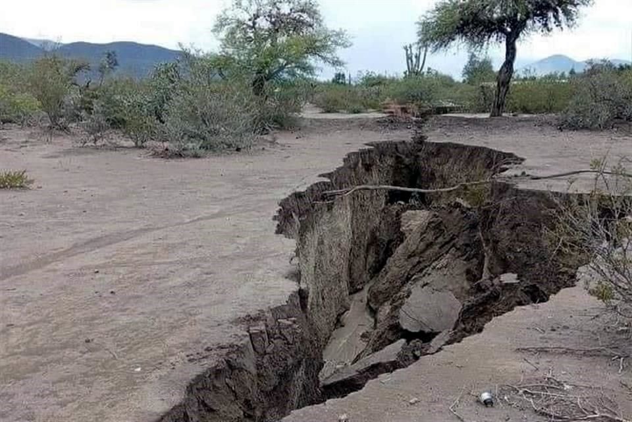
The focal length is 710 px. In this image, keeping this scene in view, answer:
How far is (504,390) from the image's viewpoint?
3.80m

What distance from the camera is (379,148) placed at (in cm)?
1510

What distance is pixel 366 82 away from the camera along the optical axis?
146 ft

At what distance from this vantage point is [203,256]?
20.9ft

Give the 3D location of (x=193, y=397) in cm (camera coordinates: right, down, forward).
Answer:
(-66, 100, 385)

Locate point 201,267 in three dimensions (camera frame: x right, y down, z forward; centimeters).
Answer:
(-97, 47, 600)

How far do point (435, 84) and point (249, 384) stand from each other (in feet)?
85.7

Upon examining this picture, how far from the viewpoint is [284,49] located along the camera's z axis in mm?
21953

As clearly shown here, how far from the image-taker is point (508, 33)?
68.9 feet

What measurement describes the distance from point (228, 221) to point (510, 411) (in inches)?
188

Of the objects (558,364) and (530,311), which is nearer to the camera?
(558,364)

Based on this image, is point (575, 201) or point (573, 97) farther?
point (573, 97)

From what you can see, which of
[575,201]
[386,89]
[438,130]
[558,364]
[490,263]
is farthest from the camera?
[386,89]

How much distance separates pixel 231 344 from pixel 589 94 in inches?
709

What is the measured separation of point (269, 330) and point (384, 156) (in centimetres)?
1061

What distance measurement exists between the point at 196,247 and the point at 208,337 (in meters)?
2.35

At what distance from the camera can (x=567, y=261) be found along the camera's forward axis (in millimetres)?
7078

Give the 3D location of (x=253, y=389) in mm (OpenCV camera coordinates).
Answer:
(-394, 1128, 4512)

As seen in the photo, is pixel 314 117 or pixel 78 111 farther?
pixel 314 117

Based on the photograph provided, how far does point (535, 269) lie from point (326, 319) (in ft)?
9.03

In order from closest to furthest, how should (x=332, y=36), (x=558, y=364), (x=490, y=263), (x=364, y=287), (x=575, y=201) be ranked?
(x=558, y=364), (x=575, y=201), (x=490, y=263), (x=364, y=287), (x=332, y=36)

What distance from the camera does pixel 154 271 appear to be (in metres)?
5.85

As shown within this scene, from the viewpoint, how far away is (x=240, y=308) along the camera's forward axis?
495 centimetres
